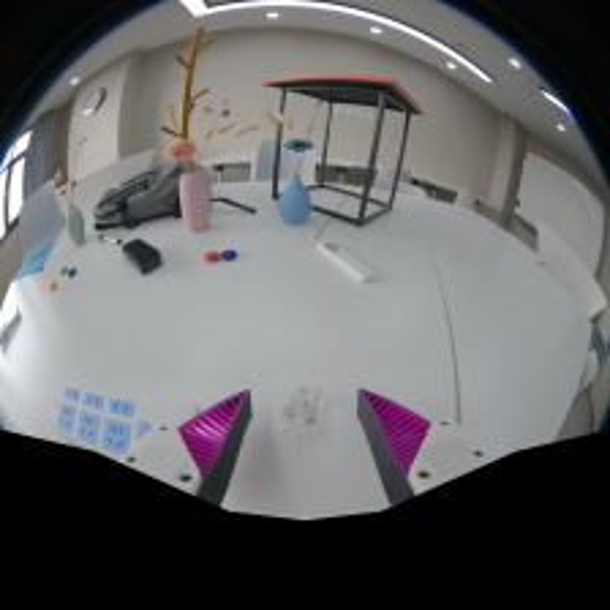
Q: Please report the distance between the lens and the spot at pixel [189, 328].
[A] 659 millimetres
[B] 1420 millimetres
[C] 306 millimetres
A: C
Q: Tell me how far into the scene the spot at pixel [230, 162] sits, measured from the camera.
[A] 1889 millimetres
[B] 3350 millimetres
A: A
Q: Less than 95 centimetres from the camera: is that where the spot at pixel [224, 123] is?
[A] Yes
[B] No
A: B
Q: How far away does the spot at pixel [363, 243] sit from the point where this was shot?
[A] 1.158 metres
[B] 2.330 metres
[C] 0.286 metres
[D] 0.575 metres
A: D
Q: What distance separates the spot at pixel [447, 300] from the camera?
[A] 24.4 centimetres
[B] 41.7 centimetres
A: B
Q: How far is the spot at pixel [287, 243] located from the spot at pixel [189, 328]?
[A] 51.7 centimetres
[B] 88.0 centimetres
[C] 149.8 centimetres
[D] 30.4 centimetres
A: D
